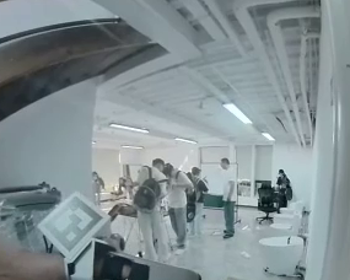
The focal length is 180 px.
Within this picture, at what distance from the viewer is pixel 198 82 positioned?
296.5 cm

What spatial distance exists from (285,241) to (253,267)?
672 mm

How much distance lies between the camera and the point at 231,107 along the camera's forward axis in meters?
3.044

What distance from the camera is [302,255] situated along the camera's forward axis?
1.828 m

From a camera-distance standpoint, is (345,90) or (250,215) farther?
(250,215)

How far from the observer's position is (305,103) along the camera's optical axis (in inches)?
87.15

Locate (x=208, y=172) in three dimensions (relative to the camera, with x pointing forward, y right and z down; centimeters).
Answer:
(405.1, 70.6, 70.5)

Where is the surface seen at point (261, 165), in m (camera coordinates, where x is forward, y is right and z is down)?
(4.170, 2.061, 0.561)

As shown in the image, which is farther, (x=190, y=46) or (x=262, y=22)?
(x=190, y=46)

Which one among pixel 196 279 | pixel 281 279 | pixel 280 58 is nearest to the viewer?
pixel 196 279

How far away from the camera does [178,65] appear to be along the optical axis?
7.142 ft

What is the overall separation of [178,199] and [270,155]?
250.4 cm

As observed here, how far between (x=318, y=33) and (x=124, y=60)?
83.03 inches

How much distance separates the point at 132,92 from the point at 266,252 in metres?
3.475

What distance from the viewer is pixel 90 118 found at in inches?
109.12

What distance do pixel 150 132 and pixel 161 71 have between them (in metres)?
2.402

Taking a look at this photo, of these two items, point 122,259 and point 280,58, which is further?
point 280,58

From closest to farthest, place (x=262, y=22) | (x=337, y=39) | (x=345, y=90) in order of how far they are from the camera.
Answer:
(x=345, y=90)
(x=337, y=39)
(x=262, y=22)

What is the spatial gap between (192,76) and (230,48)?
1056mm

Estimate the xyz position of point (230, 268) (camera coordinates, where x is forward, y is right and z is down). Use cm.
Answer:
(225.2, 70.2, 190.7)

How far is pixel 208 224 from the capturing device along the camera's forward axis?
4.384 meters

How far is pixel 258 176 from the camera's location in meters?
4.178

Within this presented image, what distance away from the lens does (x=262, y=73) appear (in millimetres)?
2378
